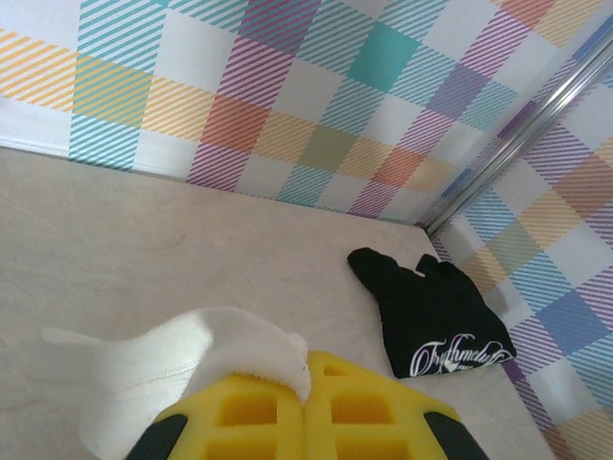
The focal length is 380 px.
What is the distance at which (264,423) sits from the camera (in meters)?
0.073

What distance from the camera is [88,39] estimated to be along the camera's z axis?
1.454 ft

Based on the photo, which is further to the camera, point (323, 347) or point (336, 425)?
point (323, 347)

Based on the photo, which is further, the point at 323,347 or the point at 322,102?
the point at 322,102

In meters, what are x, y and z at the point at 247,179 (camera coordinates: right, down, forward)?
(-0.096, -0.092, 0.674)

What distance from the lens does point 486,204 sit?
0.833 meters

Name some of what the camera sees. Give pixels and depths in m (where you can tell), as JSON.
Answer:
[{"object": "white t-shirt", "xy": [230, 350]}, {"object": "black t-shirt", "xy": [435, 317], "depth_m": 0.605}]

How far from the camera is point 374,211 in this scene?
84.4 cm

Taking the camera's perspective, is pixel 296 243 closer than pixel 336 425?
No

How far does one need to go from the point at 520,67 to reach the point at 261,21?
0.465 meters

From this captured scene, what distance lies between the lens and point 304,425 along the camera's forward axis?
0.061 m

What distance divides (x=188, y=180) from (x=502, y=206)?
644 mm

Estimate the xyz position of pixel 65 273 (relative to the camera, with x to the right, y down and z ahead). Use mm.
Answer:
(-273, 49, 433)

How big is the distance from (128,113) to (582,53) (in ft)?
2.512

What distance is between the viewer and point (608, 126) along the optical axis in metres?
0.651

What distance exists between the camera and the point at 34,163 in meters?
0.514

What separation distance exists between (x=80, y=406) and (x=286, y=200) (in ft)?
1.593

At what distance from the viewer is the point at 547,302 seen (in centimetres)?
70.2
